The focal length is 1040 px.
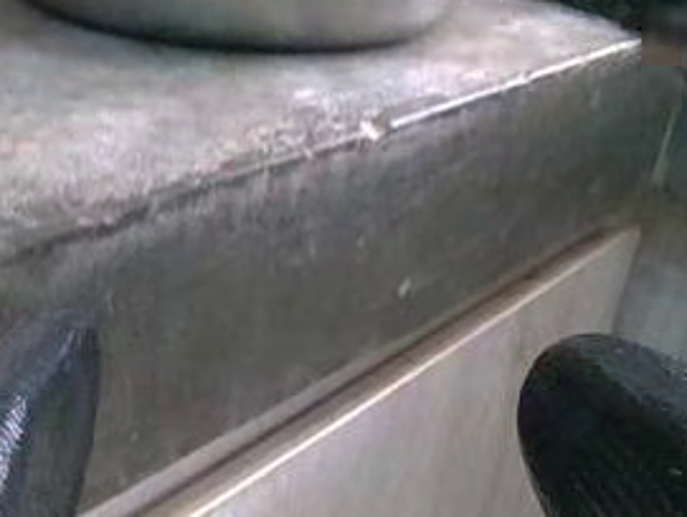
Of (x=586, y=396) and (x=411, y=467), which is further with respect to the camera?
(x=411, y=467)

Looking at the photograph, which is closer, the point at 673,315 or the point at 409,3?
the point at 409,3

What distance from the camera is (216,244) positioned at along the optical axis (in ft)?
0.761

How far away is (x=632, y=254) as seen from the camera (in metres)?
0.478

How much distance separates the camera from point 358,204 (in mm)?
276

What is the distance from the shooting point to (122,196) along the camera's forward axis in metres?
0.210

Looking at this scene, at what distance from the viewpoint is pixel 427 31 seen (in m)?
0.370

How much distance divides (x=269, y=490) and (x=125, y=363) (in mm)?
86

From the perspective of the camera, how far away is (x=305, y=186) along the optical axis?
253mm

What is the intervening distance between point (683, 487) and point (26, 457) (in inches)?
1.84

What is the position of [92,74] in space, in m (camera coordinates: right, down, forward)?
(-0.070, -0.051, 0.281)

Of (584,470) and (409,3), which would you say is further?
(409,3)

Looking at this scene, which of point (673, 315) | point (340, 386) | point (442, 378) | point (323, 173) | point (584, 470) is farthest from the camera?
point (673, 315)

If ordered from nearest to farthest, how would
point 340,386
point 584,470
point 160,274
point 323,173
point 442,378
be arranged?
point 584,470
point 160,274
point 323,173
point 340,386
point 442,378

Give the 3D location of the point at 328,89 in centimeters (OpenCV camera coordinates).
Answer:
(-0.5, -4.7, 29.3)

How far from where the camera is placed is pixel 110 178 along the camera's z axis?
0.710 feet

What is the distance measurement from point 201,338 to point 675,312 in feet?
1.035

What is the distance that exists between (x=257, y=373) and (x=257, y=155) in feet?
0.198

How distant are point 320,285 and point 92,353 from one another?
0.178m

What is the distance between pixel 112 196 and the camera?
20.9cm

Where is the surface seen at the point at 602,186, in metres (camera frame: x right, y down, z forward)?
(0.101, -0.028, 0.419)

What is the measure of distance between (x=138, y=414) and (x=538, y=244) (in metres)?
0.199

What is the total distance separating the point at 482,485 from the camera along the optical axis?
0.436 meters
